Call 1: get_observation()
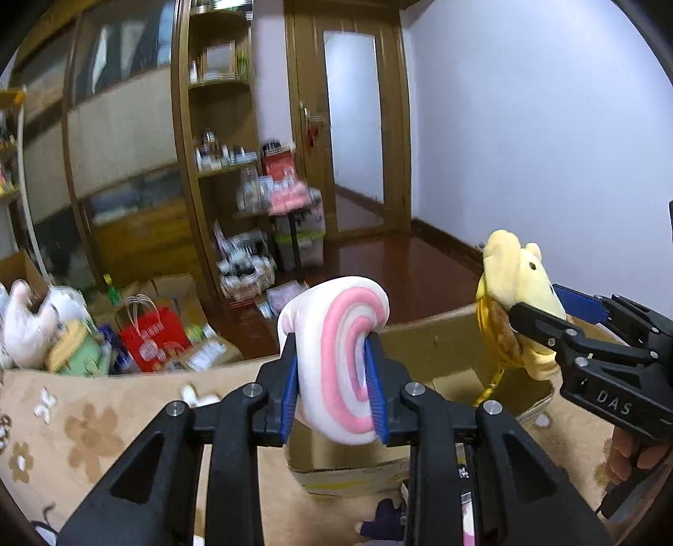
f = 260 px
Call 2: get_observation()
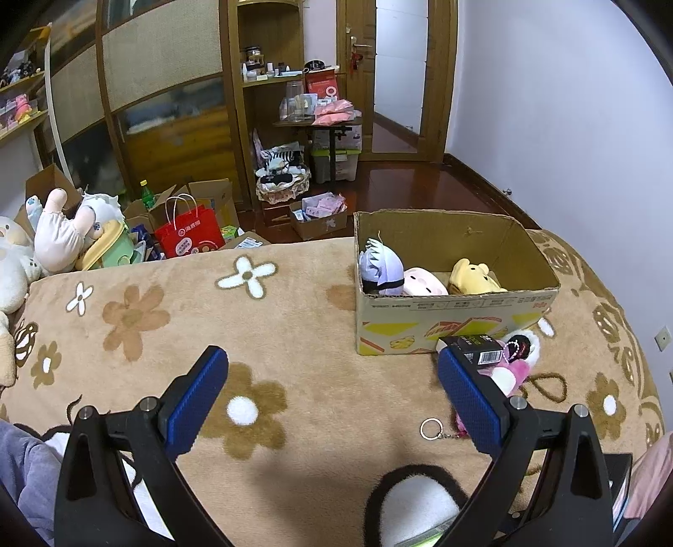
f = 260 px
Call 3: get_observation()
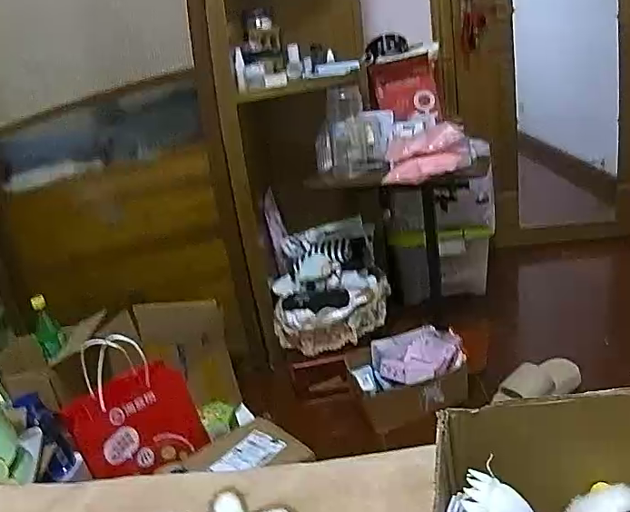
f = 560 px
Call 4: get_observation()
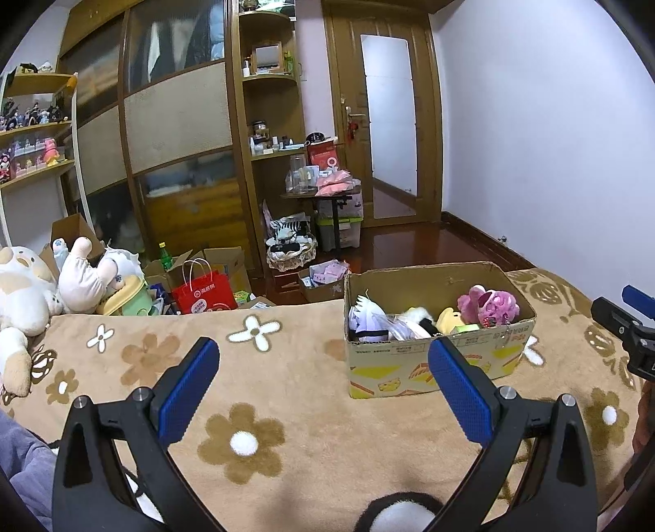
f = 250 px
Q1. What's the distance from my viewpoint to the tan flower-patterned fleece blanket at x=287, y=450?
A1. 0.23 metres.

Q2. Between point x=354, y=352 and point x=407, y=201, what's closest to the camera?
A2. Point x=354, y=352.

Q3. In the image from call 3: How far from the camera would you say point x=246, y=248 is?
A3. 1.31 metres.

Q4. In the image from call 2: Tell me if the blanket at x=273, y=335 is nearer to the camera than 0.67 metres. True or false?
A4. True.

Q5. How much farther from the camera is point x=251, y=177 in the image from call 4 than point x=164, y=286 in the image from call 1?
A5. 0.15 metres.

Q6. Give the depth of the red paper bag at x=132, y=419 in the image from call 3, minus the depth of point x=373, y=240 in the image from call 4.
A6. -0.96 metres.

